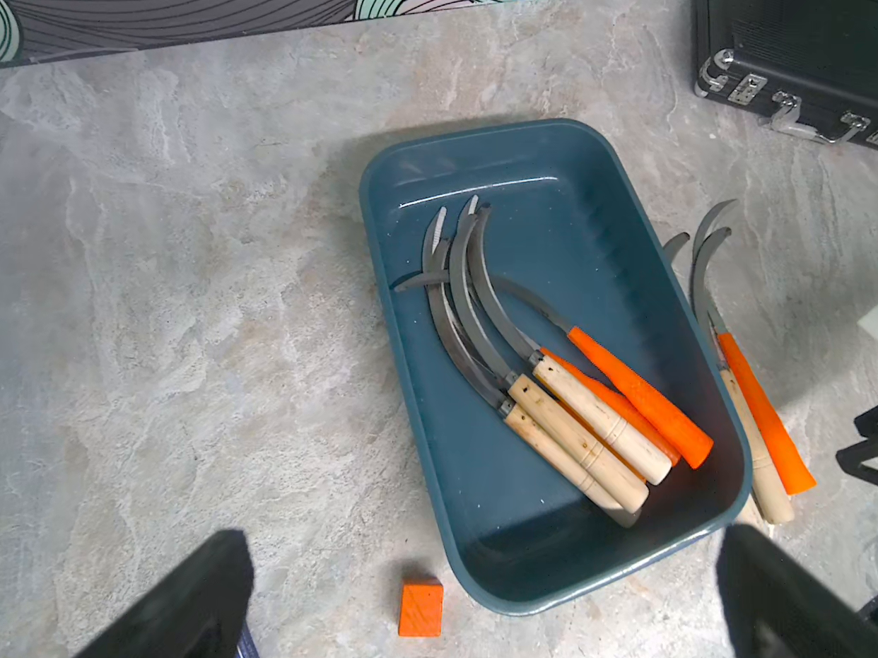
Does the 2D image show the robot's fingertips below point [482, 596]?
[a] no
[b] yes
a

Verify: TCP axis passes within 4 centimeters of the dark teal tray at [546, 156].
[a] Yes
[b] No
b

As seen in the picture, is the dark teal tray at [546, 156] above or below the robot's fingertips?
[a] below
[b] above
b

